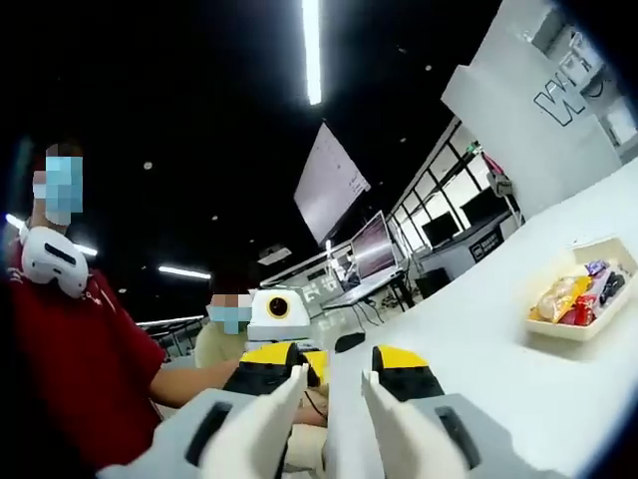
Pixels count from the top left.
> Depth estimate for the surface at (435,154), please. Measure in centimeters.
Close to 354.3 centimeters.
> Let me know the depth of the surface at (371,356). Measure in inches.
Its depth is about 16.8 inches.
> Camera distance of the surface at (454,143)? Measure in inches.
Approximately 118.3 inches.
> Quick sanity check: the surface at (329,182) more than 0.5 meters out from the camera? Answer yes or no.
yes
